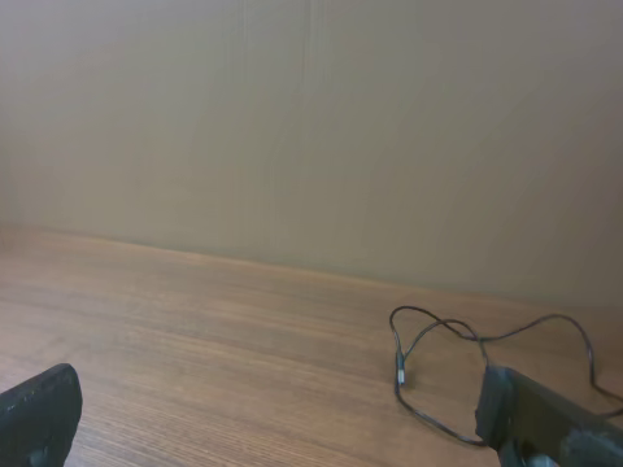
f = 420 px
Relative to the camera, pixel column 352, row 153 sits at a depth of 24.3 in.
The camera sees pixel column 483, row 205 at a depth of 23.3 in.
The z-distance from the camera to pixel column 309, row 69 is 23.5 in.
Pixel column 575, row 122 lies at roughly 21.0 in from the camera.
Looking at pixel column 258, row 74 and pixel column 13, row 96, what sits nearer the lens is pixel column 258, row 74.
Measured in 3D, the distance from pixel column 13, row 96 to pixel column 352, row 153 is 25.2 in.
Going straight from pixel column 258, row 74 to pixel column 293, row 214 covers 8.6 in.
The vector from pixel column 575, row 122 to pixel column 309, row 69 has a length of 13.7 in.
